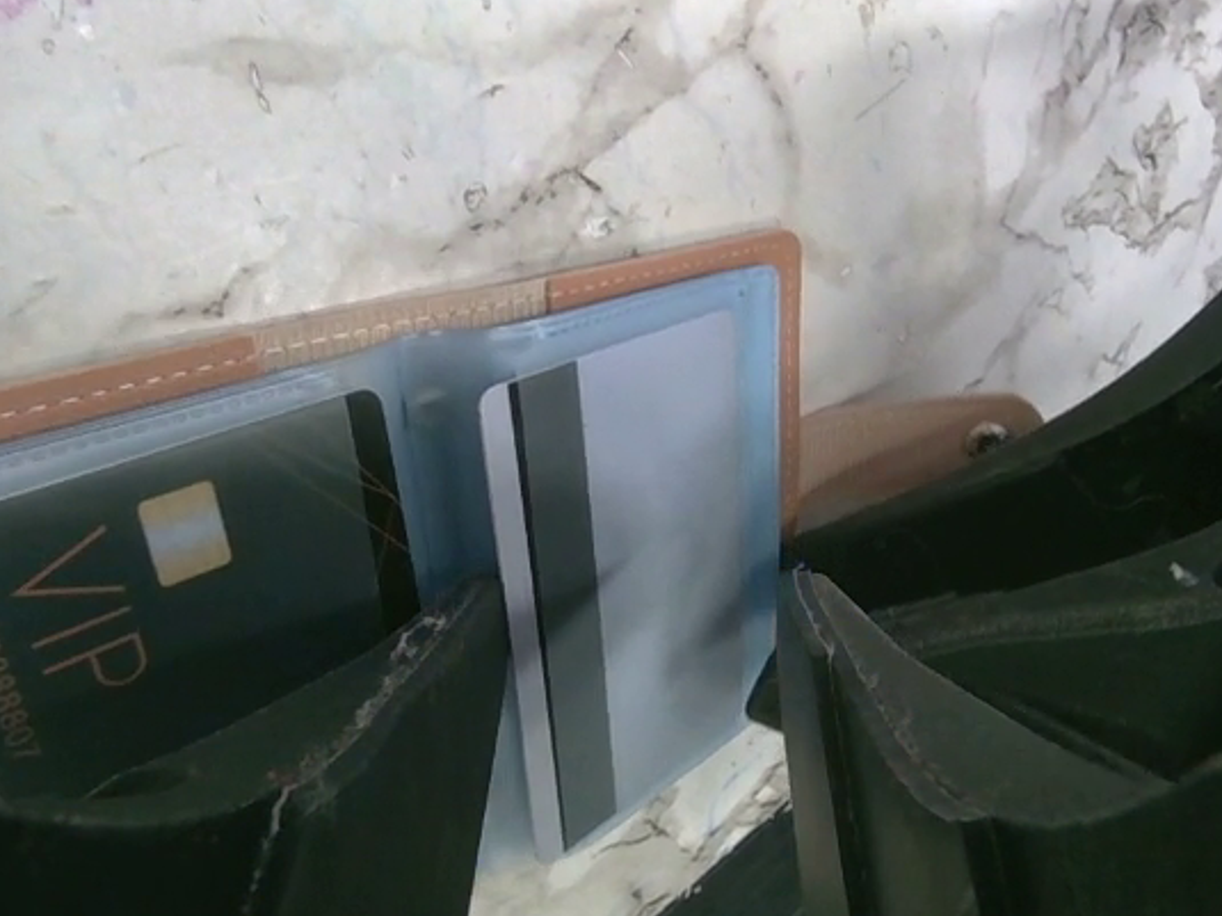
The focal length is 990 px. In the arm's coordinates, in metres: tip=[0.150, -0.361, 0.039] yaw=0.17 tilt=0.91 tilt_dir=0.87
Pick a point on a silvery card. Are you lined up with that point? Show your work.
Silvery card: pixel (631, 458)
Where the gripper would land if it went straight down: (588, 566)
Gap right in the picture ≈ 0.010 m
Gap up in the picture ≈ 0.017 m
Picture right, in the arm's axes = (cos(yaw), sin(yaw)) = (cos(0.17), sin(0.17)) = (0.986, 0.169)
Picture up, in the arm's axes = (-sin(yaw), cos(yaw)) = (-0.169, 0.986)
Move = gap right · picture right + gap up · picture up = 0.010 · (0.986, 0.169) + 0.017 · (-0.169, 0.986) = (0.007, 0.018) m
Target = tip + move = (0.150, -0.361) + (0.007, 0.018) = (0.157, -0.343) m
Length of the move = √(0.007² + 0.018²) = 0.019 m
Lined up (within 0.02 m)? 0.019 < 0.02, so yes
